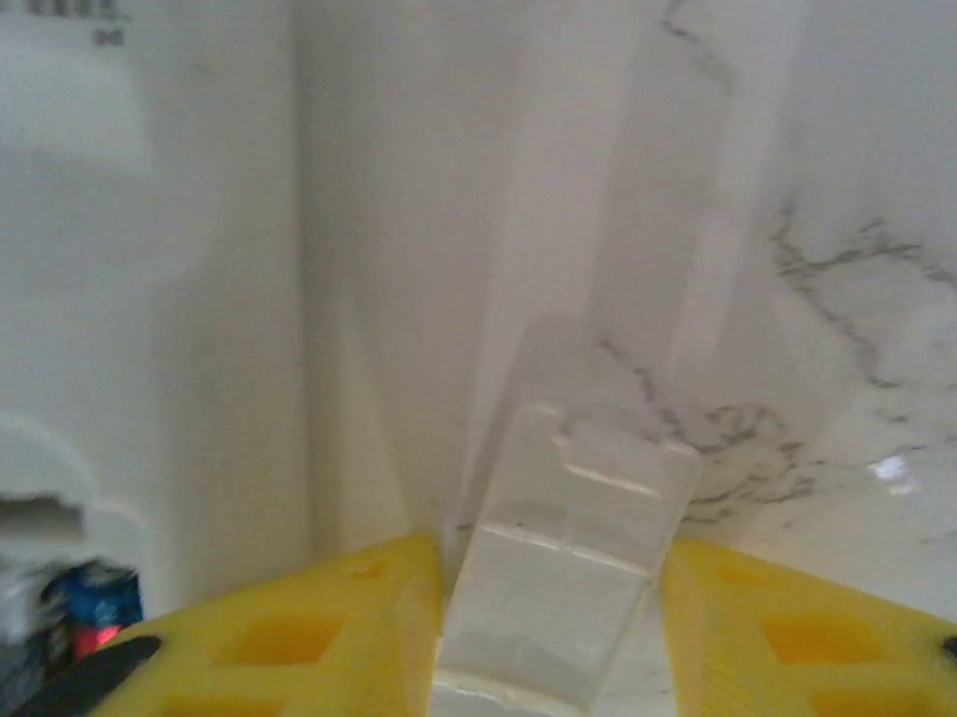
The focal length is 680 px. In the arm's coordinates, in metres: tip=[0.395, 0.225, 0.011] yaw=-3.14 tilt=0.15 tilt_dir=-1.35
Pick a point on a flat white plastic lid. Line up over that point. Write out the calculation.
Flat white plastic lid: pixel (566, 530)
Where the gripper would land: (552, 571)
Gap right in the image ~ 0.002 m
Gap up in the image ~ 0.007 m
Image right, in the arm's axes = (cos(yaw), sin(yaw)) = (cos(-3.14), sin(-3.14)) = (-1.000, -0.002)
Image up, in the arm's axes = (-sin(yaw), cos(yaw)) = (0.002, -1.000)
Move = gap right * image right + gap up * image up = 0.002 * (-1.000, -0.002) + 0.007 * (0.002, -1.000) = (-0.002, -0.007) m
New position = tip + move = (0.395, 0.225) + (-0.002, -0.007) = (0.393, 0.218) m
Distance to move = sqrt((-0.002)**2 + (-0.007)**2) = 0.007 m
Lined up already (within 0.02 m)? 0.007 < 0.02, so yes
